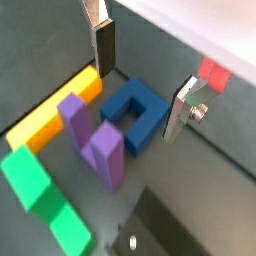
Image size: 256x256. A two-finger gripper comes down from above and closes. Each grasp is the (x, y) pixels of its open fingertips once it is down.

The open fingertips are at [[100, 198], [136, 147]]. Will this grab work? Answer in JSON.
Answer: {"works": false, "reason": "off_balance"}

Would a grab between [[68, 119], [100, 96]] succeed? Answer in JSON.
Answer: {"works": false, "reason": "finger_hits_object"}

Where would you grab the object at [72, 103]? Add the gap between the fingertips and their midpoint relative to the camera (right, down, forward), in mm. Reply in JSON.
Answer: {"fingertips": [[80, 166], [120, 128]], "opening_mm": 72, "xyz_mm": [-34, 18, 226]}

